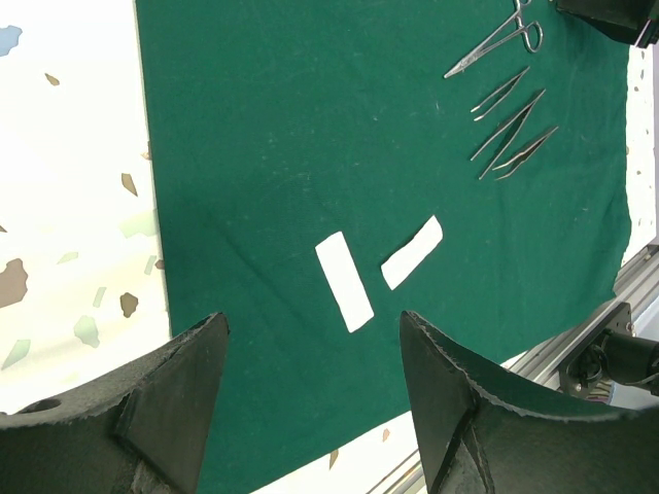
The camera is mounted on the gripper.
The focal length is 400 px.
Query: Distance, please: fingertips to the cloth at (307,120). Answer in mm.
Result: Roughly 149 mm.
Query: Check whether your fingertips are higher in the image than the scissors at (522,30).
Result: No.
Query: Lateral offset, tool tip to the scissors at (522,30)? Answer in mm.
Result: 189 mm to the right.
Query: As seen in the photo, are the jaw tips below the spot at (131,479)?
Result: No.
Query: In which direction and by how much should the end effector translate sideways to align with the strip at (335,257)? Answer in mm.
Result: 8 mm to the right.
